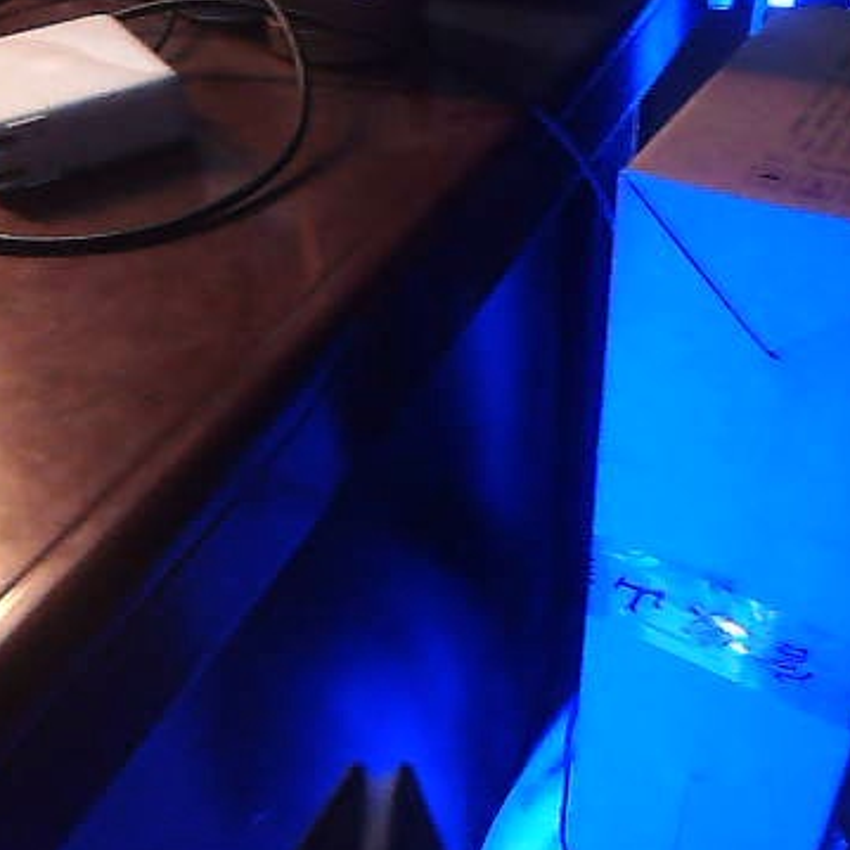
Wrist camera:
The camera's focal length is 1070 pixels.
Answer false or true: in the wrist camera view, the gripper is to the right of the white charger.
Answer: True
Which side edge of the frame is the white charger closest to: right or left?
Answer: Left
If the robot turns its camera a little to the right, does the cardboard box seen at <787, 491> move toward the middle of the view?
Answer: Yes
